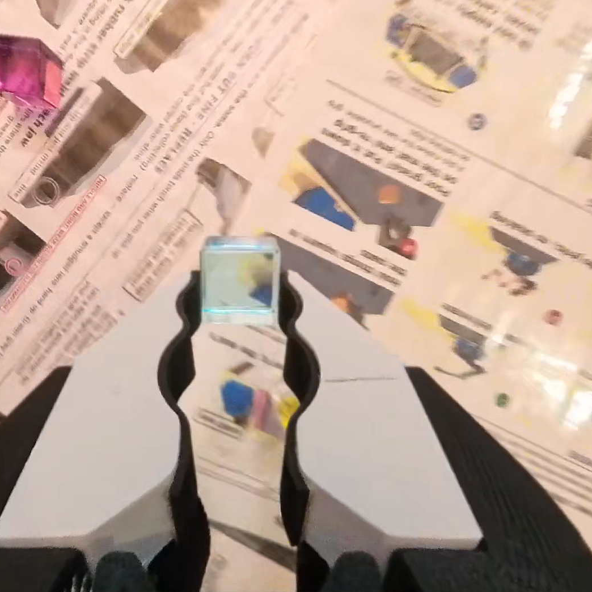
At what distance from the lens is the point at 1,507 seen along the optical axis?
61mm

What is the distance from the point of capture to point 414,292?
0.256 m

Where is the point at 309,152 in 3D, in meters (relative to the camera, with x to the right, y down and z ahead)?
(0.004, -0.073, 0.242)

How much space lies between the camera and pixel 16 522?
5.9cm

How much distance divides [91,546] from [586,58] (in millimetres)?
293

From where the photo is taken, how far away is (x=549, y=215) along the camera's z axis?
10.10 inches

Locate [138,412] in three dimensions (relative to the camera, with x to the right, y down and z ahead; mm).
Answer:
(-30, 22, 80)

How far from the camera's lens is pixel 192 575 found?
0.258m

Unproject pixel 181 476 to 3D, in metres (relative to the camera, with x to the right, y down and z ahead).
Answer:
(-0.019, 0.029, 0.070)

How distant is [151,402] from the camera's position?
0.082 meters

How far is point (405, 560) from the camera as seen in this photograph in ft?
0.205

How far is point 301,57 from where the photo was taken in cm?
23.5

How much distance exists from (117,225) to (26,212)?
0.163ft

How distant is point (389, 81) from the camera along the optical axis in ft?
0.790

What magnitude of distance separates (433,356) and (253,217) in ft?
0.409
